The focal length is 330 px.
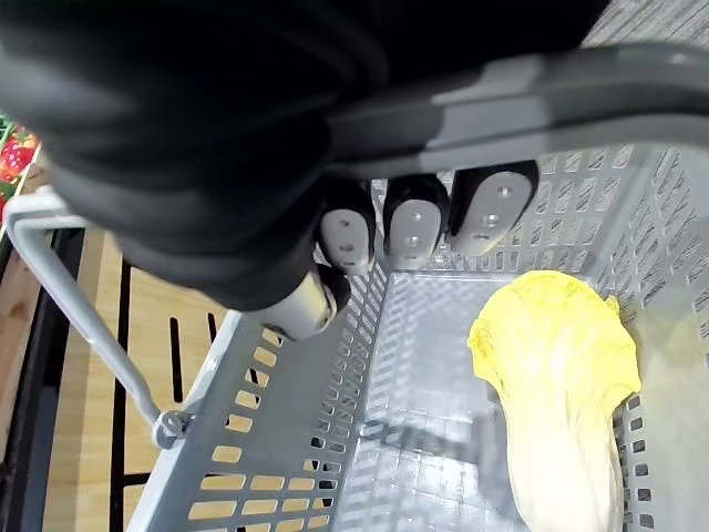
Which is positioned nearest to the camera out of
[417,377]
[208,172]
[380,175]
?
[208,172]

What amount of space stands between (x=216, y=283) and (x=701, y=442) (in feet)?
0.683

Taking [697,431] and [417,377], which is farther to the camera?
[417,377]

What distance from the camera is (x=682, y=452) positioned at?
0.155m

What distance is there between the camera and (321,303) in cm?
9.9

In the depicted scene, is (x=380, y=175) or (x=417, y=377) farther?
(x=417, y=377)

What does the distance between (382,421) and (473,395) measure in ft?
0.292

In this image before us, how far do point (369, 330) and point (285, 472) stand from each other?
16.2cm

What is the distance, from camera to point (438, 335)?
34.4cm

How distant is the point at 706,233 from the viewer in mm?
159

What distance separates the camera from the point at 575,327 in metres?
0.228

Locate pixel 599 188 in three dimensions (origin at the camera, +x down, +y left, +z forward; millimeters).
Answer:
(-64, -181, 237)

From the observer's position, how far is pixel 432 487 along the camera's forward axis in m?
0.281

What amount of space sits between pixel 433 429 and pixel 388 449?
0.046 meters

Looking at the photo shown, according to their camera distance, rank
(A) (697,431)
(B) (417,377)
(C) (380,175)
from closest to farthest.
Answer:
(C) (380,175) < (A) (697,431) < (B) (417,377)

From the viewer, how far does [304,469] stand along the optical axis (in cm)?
25.1

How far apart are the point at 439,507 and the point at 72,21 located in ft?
1.103

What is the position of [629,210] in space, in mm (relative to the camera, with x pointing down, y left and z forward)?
(-48, -198, 232)

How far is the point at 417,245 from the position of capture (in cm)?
9.2

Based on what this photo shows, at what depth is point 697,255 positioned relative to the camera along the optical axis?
16.4 cm

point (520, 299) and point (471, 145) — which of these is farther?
point (520, 299)

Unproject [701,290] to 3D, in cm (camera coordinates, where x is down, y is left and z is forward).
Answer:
(0.6, -17.0, 15.7)

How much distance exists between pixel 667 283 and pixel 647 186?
6.8 centimetres
